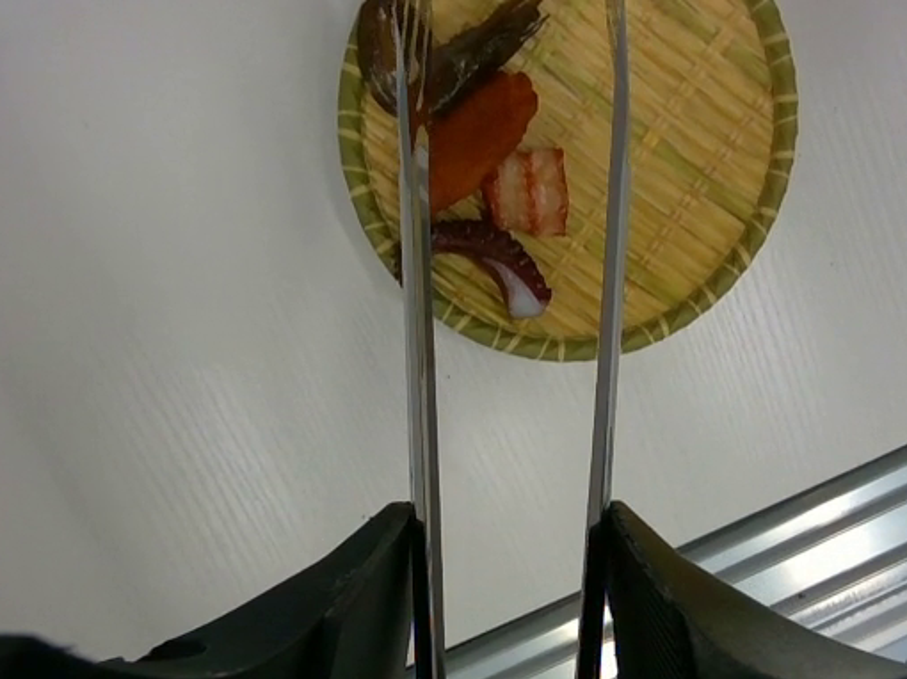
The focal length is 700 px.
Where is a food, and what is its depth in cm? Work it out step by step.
Location: (525, 191)
Opposite edges: (482, 191), (568, 191)
Apparent size = 568 - 482 = 86 px
True size ≈ 3.4 cm
Depth = focal length * true size / apparent size = 700 * 3.4 / 86 = 27.7 cm
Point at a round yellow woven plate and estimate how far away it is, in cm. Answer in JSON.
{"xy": [712, 61], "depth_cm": 27.1}
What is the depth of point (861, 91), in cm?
29.2
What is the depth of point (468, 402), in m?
0.31
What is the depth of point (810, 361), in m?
0.32
